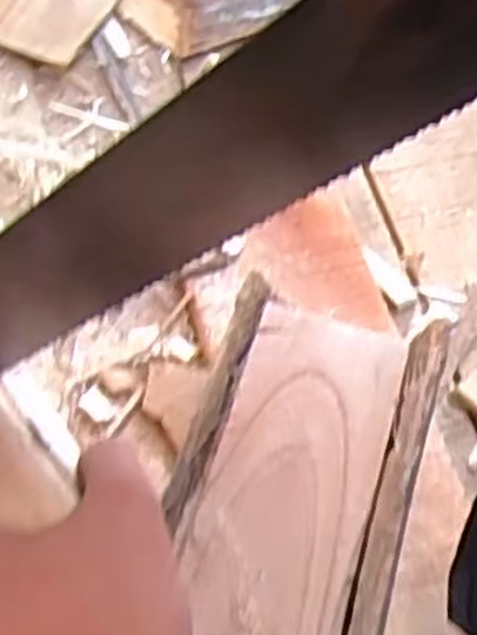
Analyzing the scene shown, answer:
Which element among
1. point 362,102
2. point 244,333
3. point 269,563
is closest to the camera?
point 362,102

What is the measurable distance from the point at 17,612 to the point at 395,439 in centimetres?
14.8

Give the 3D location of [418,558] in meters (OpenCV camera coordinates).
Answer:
(0.076, 0.100, 0.369)

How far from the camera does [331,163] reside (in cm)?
25.2

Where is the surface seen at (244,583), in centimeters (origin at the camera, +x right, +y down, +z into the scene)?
(0.2, 9.1, 30.1)

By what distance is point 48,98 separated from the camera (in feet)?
1.622

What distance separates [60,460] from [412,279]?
23.0cm

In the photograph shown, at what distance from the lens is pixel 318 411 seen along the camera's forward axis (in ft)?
1.066

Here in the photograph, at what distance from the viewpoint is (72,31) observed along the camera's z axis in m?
0.503

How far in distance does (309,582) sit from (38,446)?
105mm

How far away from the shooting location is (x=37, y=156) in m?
0.463

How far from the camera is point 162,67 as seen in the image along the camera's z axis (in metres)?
0.515

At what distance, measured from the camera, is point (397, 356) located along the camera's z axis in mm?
333

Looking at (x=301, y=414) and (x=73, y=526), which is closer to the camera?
(x=73, y=526)

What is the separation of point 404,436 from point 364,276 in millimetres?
123

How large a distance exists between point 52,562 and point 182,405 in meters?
0.149

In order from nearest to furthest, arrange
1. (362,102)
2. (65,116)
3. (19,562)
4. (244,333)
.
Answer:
(362,102), (19,562), (244,333), (65,116)

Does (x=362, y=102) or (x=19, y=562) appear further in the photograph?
(x=19, y=562)

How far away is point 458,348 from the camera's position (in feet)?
1.435

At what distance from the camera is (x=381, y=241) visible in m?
0.465

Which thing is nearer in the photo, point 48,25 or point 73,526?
point 73,526

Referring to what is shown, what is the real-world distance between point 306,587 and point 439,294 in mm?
203

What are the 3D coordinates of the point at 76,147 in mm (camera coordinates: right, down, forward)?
(-93, -98, 474)
